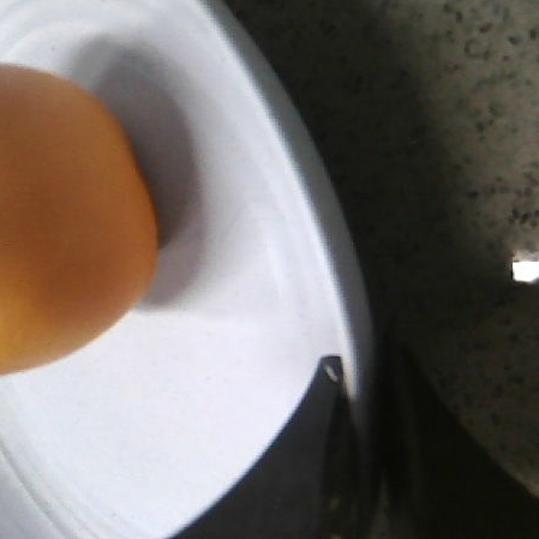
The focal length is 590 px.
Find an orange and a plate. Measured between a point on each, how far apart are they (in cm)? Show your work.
Orange: pixel (65, 215), depth ≈ 12.4 cm
Plate: pixel (113, 442), depth ≈ 18.8 cm
Offset in the image plane ≈ 7.1 cm
Depth offset = 18.8 - 12.4 = 6.4 cm
Straight-line distance = sqrt(offset in the image plane^2 + depth offset^2) = sqrt(7.1^2 + 6.4^2) = 9.6 cm
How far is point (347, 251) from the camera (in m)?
0.12
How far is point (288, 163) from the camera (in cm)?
12.5
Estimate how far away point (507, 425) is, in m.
0.13
